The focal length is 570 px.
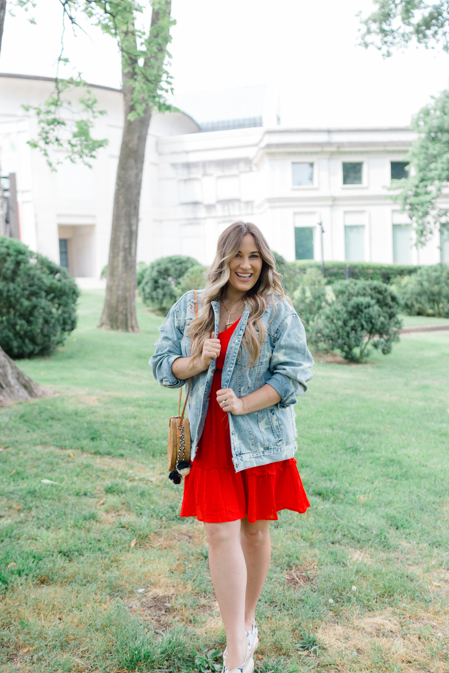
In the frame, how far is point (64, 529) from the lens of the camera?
12.5ft

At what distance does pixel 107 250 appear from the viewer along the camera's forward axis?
110 ft

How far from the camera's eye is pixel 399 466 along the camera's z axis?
5.16 m

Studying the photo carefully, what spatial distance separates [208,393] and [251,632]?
1141mm

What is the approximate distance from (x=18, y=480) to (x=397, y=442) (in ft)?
12.1

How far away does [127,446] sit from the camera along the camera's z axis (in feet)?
18.4

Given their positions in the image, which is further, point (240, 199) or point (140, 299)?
point (240, 199)

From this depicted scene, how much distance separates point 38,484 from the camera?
4.51m

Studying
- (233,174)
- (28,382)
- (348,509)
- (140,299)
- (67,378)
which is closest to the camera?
(348,509)

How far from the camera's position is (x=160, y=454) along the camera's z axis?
548 cm

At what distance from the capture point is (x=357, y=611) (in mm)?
2944

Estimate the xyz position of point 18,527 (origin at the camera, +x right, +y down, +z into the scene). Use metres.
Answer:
(-1.39, 1.29, 3.82)

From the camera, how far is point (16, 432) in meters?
5.77

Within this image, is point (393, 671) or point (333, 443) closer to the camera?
point (393, 671)

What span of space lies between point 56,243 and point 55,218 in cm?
140

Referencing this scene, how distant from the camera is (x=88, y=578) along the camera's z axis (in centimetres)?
322

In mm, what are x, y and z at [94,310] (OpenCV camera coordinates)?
(-4169, -827, 18335)

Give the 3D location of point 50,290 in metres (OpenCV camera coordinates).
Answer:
(-3.05, -0.81, 9.96)

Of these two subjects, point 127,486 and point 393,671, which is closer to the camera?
point 393,671

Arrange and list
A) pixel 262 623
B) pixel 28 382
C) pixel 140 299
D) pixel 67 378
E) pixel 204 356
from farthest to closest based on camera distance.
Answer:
pixel 140 299 → pixel 67 378 → pixel 28 382 → pixel 262 623 → pixel 204 356

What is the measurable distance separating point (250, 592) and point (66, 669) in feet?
2.83

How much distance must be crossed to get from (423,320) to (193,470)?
60.1 feet

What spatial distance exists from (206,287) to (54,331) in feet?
26.3
